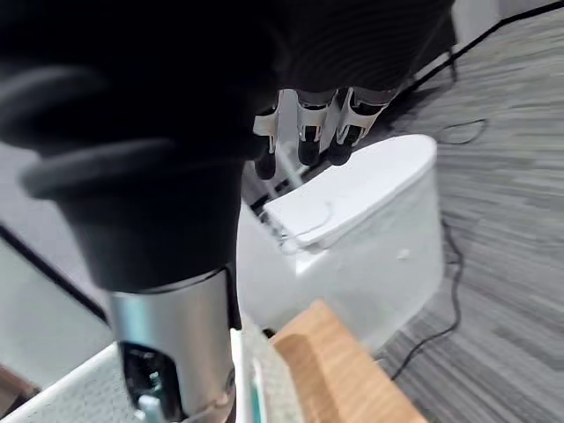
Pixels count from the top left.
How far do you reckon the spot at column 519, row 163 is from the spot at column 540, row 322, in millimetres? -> My estimate is 707 millimetres.
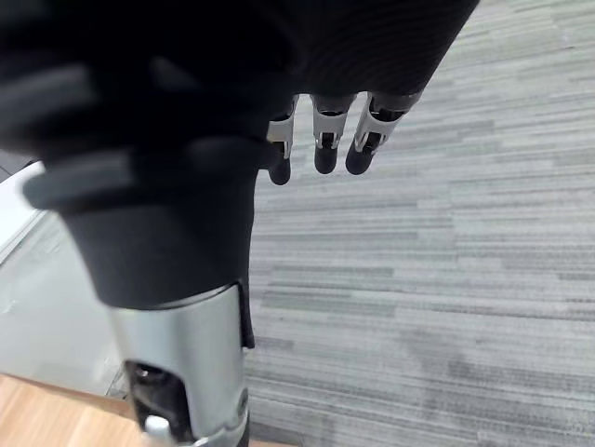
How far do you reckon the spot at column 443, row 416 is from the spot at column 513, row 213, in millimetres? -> My estimate is 516 millimetres.
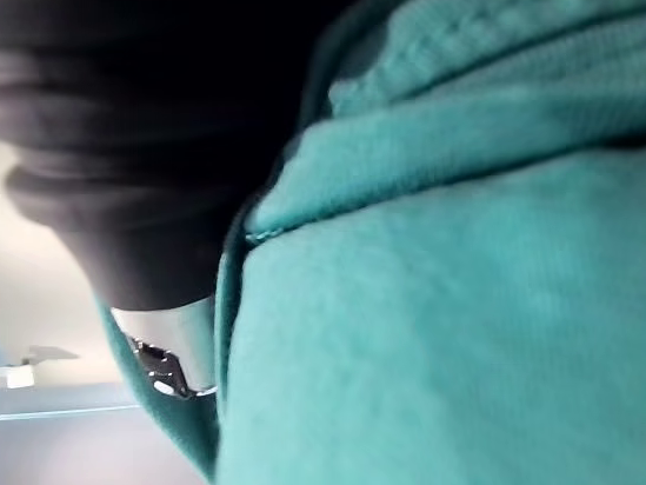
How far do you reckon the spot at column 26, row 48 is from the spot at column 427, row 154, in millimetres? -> My estimate is 57 millimetres.
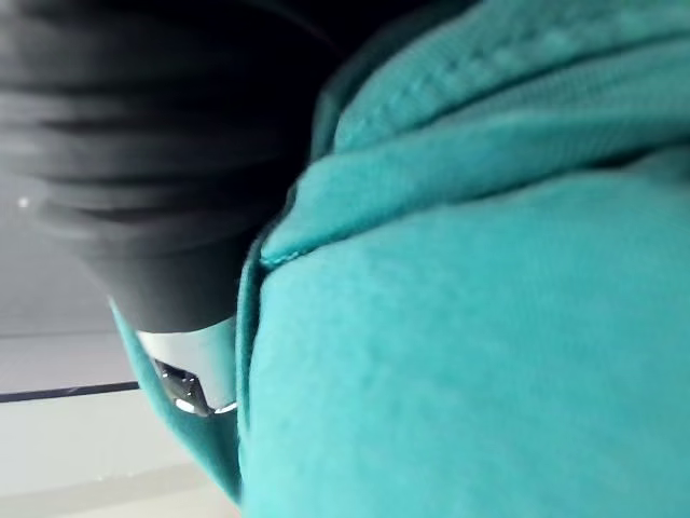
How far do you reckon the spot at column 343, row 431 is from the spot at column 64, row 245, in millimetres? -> My estimate is 66 millimetres.
